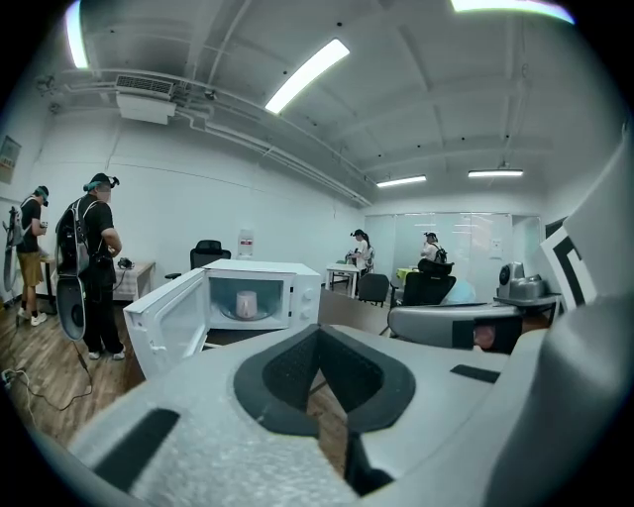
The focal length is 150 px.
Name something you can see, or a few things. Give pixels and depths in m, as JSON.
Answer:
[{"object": "cup", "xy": [246, 305], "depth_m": 0.531}]

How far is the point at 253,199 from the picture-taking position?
2613mm

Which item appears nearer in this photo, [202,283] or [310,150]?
[202,283]

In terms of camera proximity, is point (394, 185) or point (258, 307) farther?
point (394, 185)

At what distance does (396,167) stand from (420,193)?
3.374ft

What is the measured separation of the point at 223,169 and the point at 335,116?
93.57 inches

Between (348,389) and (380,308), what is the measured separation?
1.00 metres

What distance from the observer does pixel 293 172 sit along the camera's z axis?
3182 millimetres

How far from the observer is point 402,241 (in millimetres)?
3992

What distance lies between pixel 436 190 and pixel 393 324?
16.366 ft

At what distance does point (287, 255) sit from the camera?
125.28 inches

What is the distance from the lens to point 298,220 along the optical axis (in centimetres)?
333.9

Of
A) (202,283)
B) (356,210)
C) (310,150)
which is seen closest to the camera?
(202,283)

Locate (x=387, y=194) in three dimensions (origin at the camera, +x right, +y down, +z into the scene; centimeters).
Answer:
(226.5, -185.2, 437.6)

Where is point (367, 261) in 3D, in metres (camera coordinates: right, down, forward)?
(0.894, 0.177, 2.608)

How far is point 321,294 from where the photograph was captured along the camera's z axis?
3.781ft

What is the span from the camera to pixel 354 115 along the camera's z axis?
7.475ft

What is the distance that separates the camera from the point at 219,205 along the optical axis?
2215 mm
